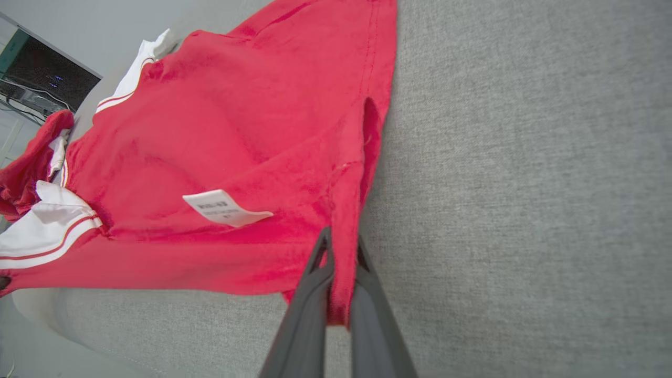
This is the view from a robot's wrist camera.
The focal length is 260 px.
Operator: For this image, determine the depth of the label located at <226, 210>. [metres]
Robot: 0.147
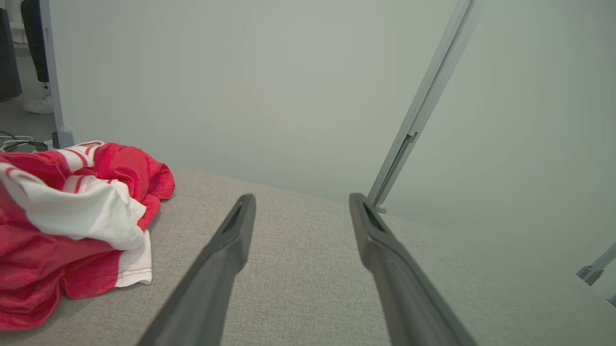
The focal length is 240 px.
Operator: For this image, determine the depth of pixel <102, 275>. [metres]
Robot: 0.198
